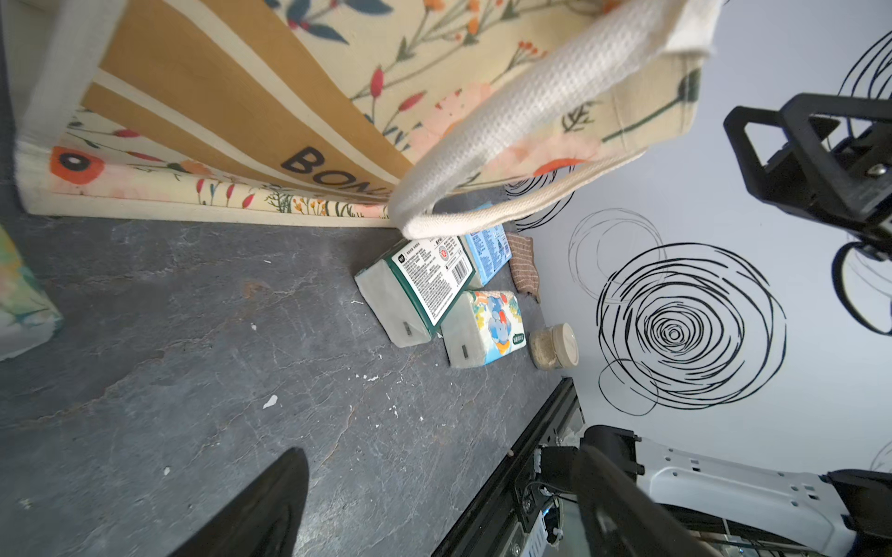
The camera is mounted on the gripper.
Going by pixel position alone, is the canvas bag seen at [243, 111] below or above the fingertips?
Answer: In the photo, the canvas bag seen at [243, 111] is above the fingertips.
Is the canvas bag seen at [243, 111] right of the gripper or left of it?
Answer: Confirmed: left.
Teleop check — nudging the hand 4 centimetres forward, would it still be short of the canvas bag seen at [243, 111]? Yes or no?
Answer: yes
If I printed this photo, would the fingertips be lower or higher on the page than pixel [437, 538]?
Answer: The fingertips are higher in the photo.
